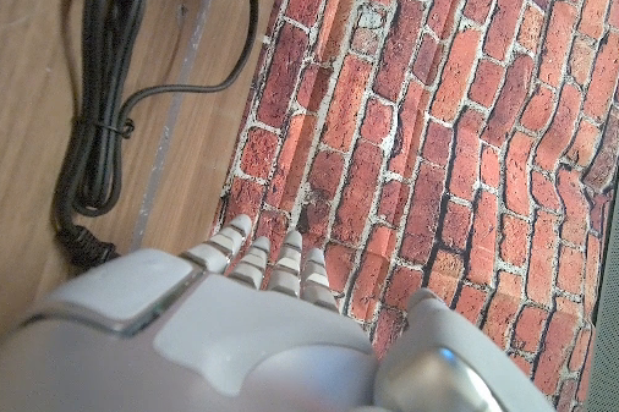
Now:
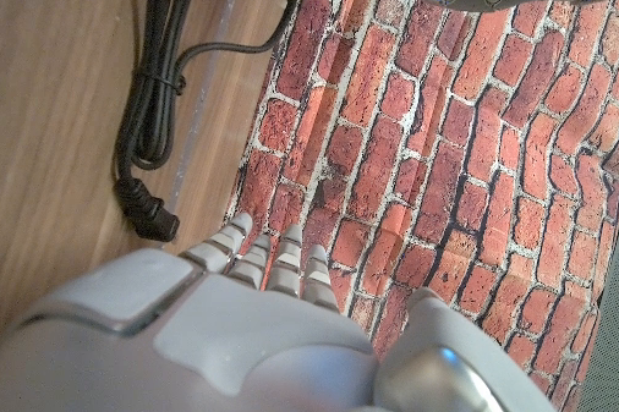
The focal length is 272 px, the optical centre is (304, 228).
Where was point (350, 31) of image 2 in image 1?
[327, 61]
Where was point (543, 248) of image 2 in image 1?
[531, 265]
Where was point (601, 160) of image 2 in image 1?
[580, 175]
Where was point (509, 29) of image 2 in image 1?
[480, 55]
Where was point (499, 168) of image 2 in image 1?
[481, 186]
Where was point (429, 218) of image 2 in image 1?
[415, 239]
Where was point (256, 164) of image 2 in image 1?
[238, 192]
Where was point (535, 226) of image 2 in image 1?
[521, 243]
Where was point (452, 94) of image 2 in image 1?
[430, 117]
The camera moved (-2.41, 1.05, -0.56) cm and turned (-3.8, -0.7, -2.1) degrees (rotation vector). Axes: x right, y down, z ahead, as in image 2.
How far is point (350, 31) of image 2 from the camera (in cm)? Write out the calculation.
Match in image 1: (327, 61)
Lens distortion: small, but non-square pixels can throw off triangulation
Estimated depth: about 52.7 cm
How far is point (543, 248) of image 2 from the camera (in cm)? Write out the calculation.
Match in image 1: (531, 265)
Lens distortion: small
Corrected for the turn = (531, 265) rotated by (3.8, 0.7, 2.1) degrees = (534, 255)
Shift in x = 534 - 543 = -9 px, too small to triangulate
Estimated depth: about 57.3 cm
